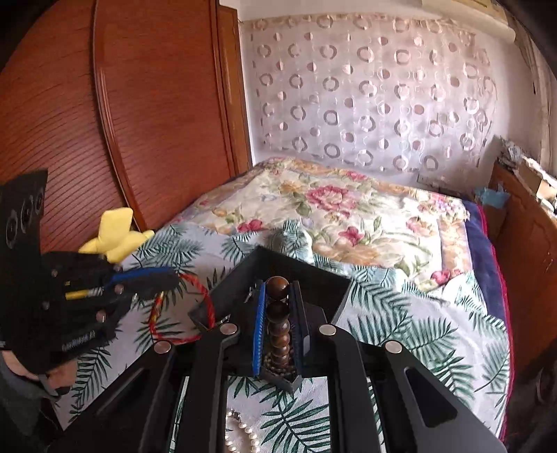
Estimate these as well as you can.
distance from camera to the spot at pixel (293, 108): 178 centimeters.
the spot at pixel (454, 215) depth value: 84 centimeters.
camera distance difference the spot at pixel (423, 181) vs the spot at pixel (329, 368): 150 centimeters.
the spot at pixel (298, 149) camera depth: 202 centimeters.
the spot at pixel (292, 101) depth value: 174 centimeters.
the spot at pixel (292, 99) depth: 172 centimeters.
